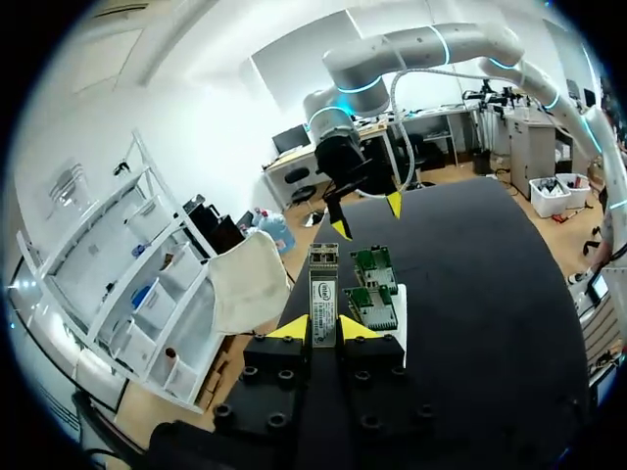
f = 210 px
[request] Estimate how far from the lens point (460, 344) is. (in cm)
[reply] 26.0
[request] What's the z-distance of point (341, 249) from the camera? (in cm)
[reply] 60.9
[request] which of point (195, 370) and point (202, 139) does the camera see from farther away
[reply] point (202, 139)
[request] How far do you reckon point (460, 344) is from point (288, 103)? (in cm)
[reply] 335.5
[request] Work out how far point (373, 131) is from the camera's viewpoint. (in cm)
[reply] 200.8
